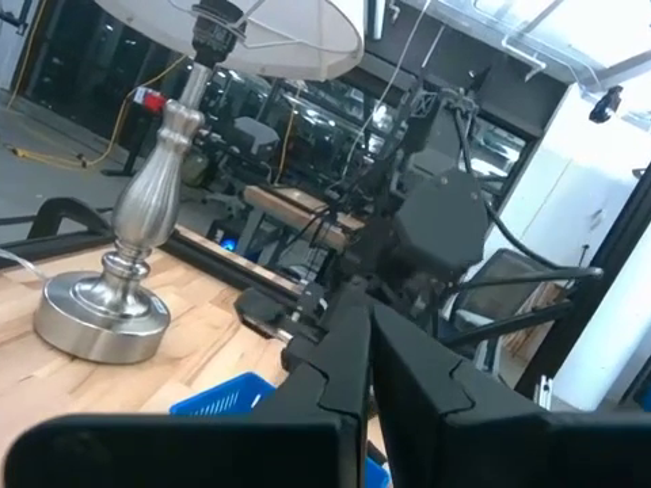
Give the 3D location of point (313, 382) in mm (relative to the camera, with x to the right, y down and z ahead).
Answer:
(-2, 21, 66)

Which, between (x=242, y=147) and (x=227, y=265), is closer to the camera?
(x=227, y=265)

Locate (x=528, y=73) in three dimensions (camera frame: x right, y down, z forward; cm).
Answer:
(190.9, -160.3, 409.2)

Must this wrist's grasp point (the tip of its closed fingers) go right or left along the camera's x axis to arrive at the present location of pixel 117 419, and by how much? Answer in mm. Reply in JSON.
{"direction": "left", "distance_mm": 29}

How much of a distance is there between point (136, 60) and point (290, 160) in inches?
71.83

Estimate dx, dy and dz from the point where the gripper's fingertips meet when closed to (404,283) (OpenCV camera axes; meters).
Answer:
(0.048, 0.010, 0.221)

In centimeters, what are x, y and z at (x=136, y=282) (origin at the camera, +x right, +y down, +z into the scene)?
(-19.7, 4.0, 45.8)

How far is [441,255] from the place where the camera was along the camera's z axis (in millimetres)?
284

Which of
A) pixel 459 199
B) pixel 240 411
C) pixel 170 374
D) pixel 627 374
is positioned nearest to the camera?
pixel 459 199

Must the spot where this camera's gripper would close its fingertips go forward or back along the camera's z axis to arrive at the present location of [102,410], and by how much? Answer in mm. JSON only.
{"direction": "forward", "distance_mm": 253}

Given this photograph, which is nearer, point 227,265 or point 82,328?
point 82,328

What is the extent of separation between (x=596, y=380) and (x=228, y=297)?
3761 mm

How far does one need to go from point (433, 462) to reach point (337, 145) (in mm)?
4201

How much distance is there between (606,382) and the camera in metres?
3.47

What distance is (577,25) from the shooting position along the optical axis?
345.6 centimetres

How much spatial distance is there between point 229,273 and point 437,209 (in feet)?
1.78

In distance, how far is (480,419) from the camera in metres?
0.05

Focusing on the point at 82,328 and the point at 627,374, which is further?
the point at 627,374

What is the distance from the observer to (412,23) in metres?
4.20

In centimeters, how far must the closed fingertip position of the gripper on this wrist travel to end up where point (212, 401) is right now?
27.9

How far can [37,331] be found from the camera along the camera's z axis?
0.41 meters

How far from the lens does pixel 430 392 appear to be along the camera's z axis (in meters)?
0.06

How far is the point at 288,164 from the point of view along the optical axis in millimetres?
4174

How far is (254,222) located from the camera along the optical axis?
2167 mm

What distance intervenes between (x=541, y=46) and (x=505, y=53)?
331mm

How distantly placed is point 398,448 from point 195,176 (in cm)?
434.1

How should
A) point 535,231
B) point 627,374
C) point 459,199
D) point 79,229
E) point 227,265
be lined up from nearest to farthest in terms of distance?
point 459,199 → point 79,229 → point 227,265 → point 627,374 → point 535,231
